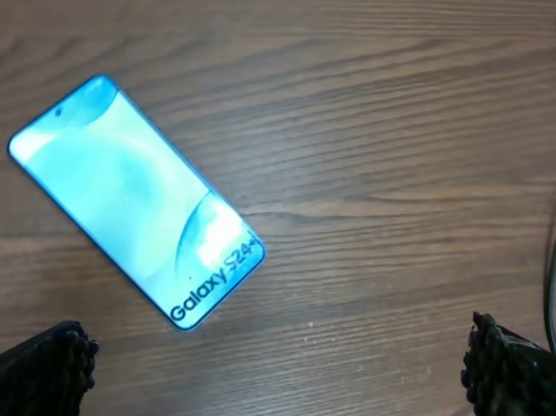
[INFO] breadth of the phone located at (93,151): 7.3 cm
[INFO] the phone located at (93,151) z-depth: 24.3 cm
